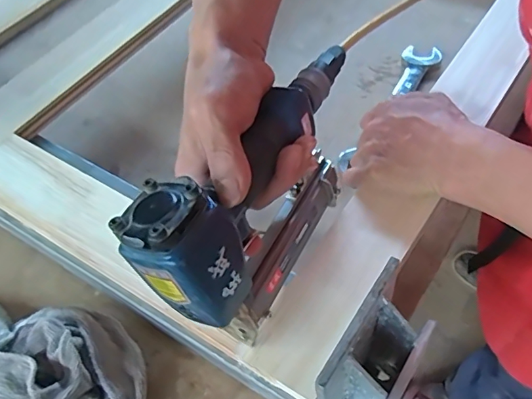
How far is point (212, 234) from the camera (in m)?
0.316
